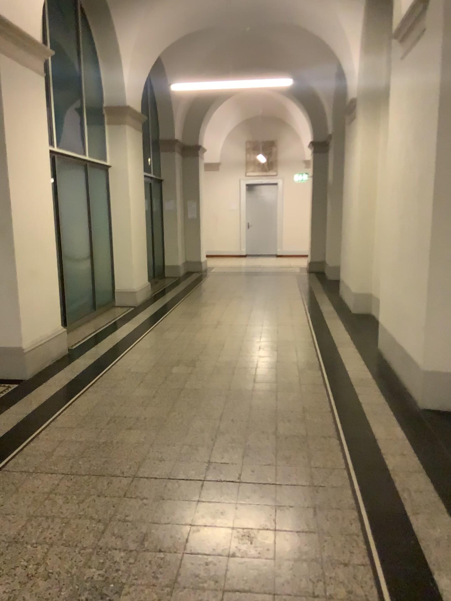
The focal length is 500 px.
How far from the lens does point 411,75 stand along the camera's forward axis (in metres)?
3.90

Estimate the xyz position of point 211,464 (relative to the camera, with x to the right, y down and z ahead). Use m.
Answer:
(-0.08, 1.00, 2.91)

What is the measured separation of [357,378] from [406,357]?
1.48 ft

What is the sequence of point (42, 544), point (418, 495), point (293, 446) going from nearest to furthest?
point (42, 544) → point (418, 495) → point (293, 446)

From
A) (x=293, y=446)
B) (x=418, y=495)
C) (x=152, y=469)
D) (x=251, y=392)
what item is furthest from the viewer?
(x=251, y=392)

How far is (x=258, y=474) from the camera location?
2799 mm

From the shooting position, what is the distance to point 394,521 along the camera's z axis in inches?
93.0

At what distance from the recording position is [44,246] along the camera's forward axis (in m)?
4.72

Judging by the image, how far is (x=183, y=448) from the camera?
3119mm

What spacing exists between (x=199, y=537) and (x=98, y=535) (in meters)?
0.47

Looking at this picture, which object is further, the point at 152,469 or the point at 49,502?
the point at 152,469

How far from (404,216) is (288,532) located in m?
2.78

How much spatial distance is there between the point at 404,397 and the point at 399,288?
35.9 inches

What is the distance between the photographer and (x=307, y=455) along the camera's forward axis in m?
3.00

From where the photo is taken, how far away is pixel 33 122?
14.6 feet

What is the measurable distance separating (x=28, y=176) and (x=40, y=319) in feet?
4.46

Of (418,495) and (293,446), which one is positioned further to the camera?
(293,446)

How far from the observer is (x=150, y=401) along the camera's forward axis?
12.8 feet

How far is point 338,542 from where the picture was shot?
7.30ft

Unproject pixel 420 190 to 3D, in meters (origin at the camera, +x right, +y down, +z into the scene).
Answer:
(1.47, -0.78, 3.74)

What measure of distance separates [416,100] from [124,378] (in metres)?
3.29

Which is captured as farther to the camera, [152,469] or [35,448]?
[35,448]

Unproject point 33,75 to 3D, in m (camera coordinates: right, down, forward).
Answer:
(-1.72, -1.96, 4.46)
